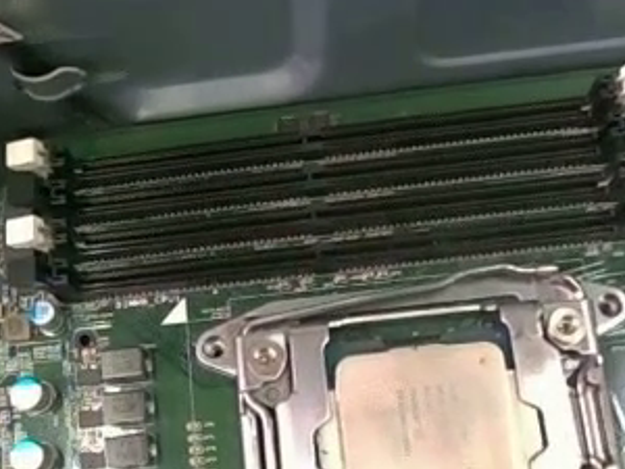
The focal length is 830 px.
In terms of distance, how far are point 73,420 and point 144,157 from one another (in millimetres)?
70

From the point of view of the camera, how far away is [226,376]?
198 millimetres

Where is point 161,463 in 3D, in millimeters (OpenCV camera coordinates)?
(-36, 55, 191)

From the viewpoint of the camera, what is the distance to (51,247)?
0.199 meters

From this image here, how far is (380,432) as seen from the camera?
185mm

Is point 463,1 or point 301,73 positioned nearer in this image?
point 463,1

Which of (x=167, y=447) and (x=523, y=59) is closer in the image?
(x=167, y=447)

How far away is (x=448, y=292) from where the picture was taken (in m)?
0.200

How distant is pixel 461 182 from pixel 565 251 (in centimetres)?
3.0

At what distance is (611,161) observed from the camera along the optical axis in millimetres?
207

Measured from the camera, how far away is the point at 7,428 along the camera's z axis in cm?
19.5

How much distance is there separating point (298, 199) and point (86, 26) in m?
0.065

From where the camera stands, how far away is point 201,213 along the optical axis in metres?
0.212

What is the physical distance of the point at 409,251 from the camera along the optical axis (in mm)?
205

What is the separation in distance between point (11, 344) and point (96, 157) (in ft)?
0.177

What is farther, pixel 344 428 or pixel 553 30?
pixel 553 30

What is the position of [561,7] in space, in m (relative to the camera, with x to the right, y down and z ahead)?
(0.057, -0.052, 0.201)

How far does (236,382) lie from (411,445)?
4.4 centimetres

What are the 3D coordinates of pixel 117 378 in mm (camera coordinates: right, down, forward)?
(-48, 35, 197)

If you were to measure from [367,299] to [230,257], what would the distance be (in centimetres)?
3.6

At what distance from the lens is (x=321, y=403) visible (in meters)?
0.188
